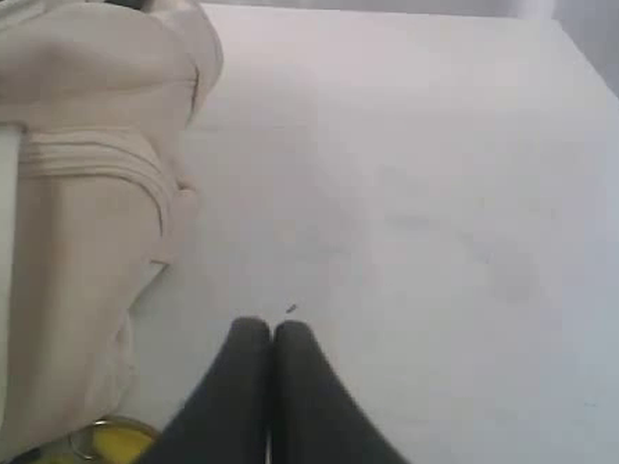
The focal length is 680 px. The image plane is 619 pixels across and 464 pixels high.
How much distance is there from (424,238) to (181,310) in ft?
0.498

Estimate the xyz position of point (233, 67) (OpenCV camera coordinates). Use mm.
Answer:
(-65, -141, 575)

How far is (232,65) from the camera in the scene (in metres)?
0.577

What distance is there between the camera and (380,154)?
0.483 m

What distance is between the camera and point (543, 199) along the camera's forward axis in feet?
1.483

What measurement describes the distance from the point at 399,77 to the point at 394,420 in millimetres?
344

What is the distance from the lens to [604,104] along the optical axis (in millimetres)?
562

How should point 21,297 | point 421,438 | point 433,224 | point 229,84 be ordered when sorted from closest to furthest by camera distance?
point 21,297
point 421,438
point 433,224
point 229,84

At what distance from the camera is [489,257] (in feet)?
1.322

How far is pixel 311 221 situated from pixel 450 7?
471 mm

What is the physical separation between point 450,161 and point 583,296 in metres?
0.137

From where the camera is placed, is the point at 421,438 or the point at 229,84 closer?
the point at 421,438

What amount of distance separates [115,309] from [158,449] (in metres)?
0.182

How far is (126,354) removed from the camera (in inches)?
11.40

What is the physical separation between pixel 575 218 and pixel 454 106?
0.148 m

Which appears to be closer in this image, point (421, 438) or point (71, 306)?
point (71, 306)

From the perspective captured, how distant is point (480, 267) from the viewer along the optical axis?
396 millimetres

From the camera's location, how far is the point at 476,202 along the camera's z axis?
44.6 cm

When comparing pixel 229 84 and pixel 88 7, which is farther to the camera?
pixel 229 84

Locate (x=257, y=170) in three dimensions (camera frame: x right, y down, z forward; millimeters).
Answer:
(-35, -42, 458)

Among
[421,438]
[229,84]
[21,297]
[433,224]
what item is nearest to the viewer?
[21,297]

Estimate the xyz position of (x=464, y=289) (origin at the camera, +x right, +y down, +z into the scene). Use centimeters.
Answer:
(8.4, 3.1, 38.1)

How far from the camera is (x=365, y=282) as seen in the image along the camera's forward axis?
0.379 meters
